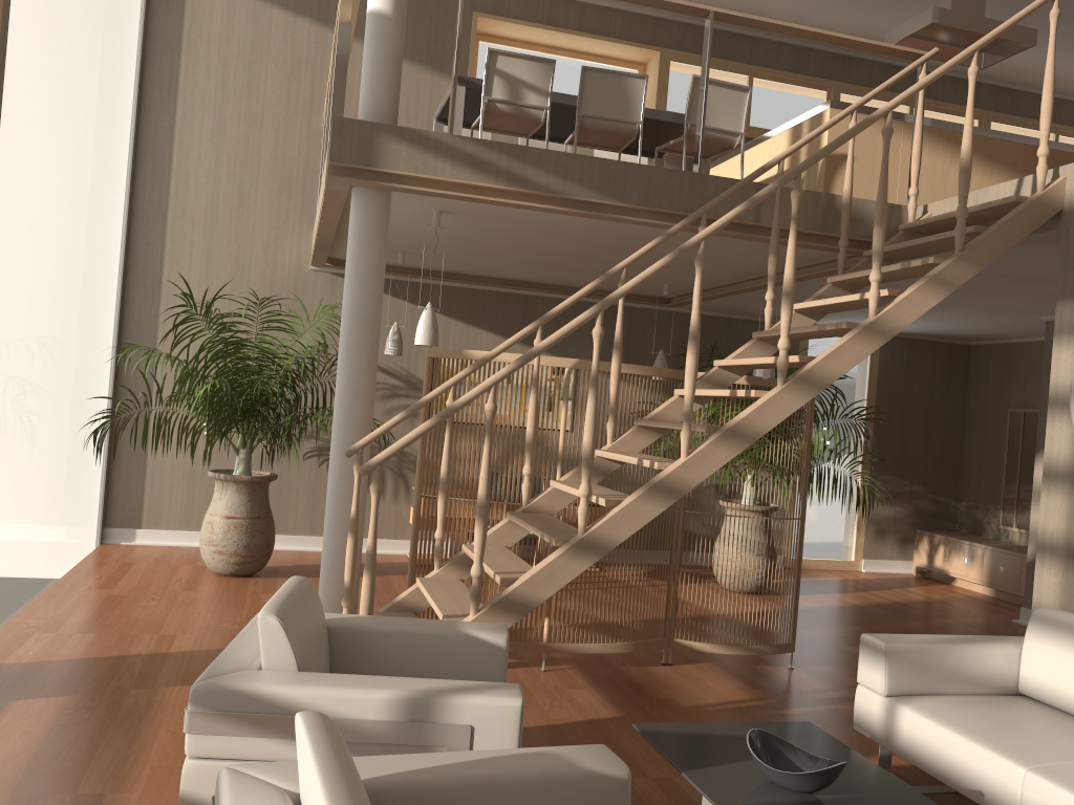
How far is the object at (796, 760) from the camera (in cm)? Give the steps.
Opposite edges: (746, 737), (840, 774)
Real size ≈ 30.4 cm
Size in the image = √((840 - 746)² + (774 - 737)²) = 101 px
Focal length ≈ 930 px
Distance = focal length × real size / size in the image = 930 × 30.4 / 101 = 279.9 cm
